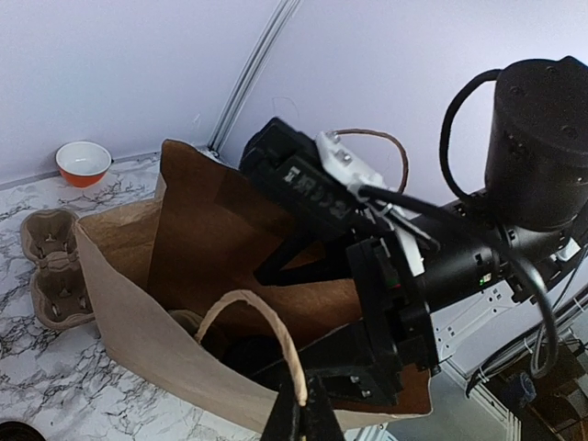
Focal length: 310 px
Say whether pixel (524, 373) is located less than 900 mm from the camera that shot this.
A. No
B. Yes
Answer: A
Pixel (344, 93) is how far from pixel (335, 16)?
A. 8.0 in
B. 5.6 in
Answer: A
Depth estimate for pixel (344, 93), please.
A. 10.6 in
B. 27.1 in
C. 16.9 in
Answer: B
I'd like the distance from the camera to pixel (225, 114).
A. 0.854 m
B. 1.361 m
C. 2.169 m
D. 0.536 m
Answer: A
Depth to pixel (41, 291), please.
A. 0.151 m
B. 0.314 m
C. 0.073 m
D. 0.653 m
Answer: B
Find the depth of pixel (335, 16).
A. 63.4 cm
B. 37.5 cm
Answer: A
